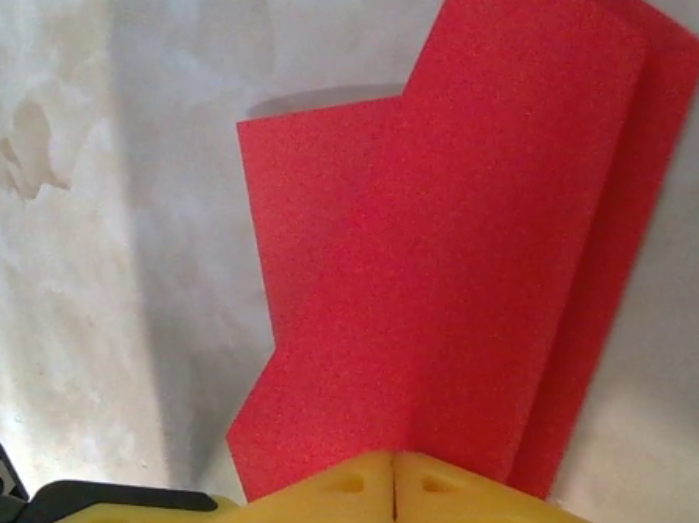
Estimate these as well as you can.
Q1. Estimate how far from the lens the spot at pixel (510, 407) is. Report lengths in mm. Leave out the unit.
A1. 83

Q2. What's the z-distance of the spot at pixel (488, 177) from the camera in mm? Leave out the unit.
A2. 77

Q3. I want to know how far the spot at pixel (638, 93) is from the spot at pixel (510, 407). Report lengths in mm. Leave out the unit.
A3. 43

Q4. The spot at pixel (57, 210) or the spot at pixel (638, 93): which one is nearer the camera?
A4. spot at pixel (638, 93)

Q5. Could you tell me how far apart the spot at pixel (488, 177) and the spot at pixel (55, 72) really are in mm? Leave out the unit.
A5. 131

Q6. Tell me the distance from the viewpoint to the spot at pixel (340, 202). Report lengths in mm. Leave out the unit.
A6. 99

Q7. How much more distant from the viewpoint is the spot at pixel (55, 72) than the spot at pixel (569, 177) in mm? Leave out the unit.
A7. 91

